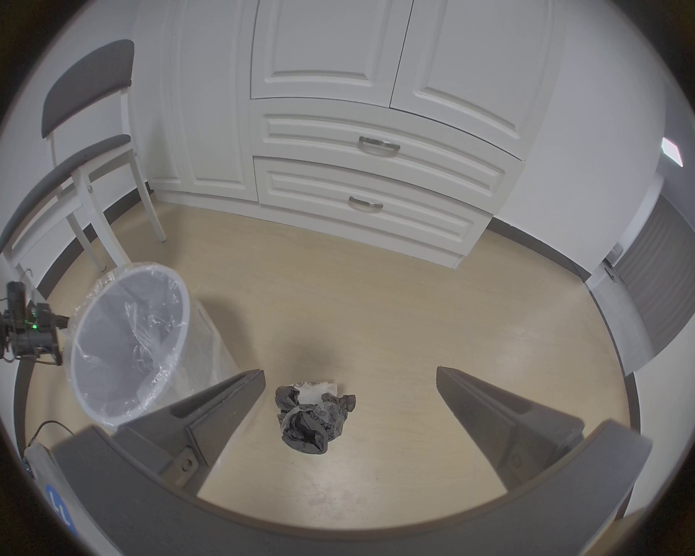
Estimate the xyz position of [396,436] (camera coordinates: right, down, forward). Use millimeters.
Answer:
(98, 319, 305)

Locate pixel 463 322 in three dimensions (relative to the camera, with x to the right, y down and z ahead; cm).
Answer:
(35.8, 13.5, 51.9)

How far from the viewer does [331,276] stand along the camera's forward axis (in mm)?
566

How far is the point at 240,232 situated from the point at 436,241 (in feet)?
2.359

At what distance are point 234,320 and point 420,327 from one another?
0.491 metres

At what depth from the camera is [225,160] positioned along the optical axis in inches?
20.95

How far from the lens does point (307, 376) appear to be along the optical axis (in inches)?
14.43

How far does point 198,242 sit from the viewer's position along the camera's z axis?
1.913 ft

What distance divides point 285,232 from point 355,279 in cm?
33.0

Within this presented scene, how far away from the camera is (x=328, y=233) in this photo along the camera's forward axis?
2.305ft

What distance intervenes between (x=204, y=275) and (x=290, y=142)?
0.476 meters

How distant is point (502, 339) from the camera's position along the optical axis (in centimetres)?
49.4

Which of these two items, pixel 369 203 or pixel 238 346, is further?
pixel 369 203

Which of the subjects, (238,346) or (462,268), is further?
(462,268)

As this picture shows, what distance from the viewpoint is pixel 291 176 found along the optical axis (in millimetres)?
550

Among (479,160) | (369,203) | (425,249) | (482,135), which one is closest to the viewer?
(482,135)

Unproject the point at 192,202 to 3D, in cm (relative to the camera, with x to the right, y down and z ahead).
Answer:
(-75.6, -37.1, 70.7)

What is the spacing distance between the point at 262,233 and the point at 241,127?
37.6 centimetres

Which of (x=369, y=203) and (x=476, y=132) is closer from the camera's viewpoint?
(x=476, y=132)

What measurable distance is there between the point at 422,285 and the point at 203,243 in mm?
799

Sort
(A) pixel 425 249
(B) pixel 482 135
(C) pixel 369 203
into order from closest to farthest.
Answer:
(B) pixel 482 135 → (C) pixel 369 203 → (A) pixel 425 249

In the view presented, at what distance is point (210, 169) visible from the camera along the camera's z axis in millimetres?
565

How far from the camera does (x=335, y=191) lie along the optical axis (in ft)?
1.837
